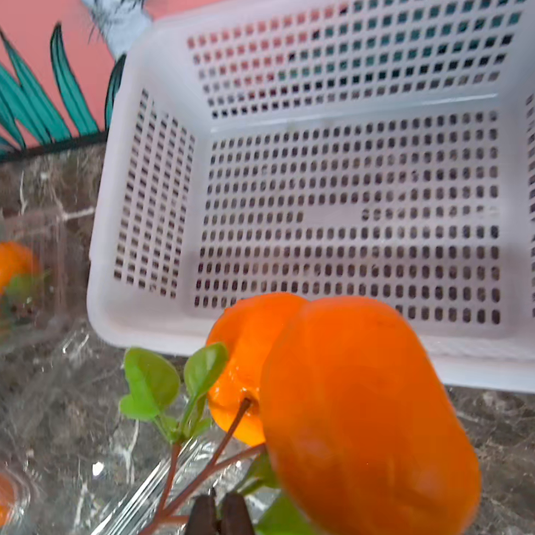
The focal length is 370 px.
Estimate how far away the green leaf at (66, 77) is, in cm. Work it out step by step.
Physical size ≈ 12.6 cm
Edges: (51, 35), (87, 134)
Size in the image = √((87 − 51)² + (134 − 35)²) = 105 px
Distance = focal length × physical size ÷ size in the image = 370 × 12.6 ÷ 105 = 44.4 cm
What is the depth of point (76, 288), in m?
0.42
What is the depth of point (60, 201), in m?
0.46
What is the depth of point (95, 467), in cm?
37.6
